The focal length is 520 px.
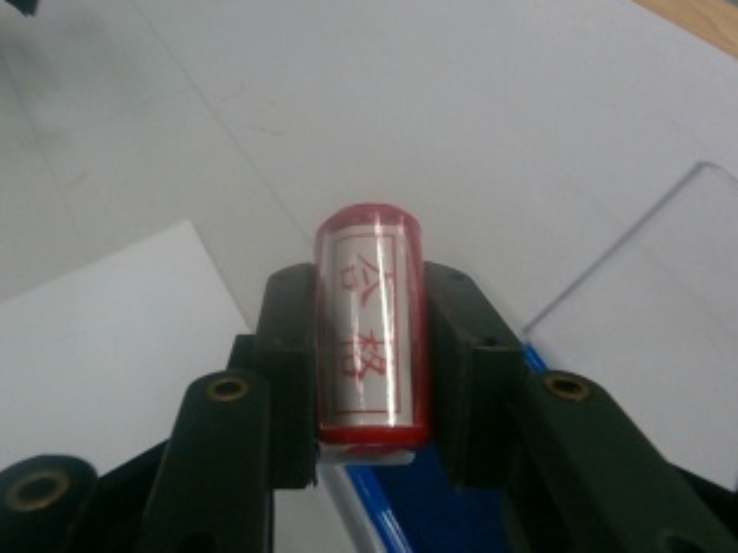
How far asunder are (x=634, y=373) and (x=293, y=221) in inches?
6.22

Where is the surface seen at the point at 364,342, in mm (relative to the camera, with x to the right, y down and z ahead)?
(-1, 11, 88)

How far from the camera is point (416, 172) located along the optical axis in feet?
0.881

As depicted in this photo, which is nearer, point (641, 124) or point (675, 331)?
point (675, 331)

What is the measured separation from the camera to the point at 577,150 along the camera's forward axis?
0.938 feet

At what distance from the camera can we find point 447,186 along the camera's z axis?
264mm

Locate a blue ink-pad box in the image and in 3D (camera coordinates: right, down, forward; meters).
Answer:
(428,501), at (0.018, 0.072, 0.166)

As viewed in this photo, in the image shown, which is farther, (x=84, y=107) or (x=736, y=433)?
(x=84, y=107)

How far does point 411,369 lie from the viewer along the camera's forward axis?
8.8cm

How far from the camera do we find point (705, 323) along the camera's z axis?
0.756ft

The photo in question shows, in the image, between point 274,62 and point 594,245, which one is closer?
point 594,245

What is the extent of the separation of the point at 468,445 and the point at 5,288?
0.724 ft

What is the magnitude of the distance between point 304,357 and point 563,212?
0.216 m

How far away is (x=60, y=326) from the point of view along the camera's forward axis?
0.661 feet

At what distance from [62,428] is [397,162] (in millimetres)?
195

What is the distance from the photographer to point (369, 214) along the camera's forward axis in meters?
0.096

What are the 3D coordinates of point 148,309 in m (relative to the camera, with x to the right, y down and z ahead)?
(-0.093, 0.014, 0.209)

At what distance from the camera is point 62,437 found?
0.177 m

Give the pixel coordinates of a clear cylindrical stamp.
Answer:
[371,338]
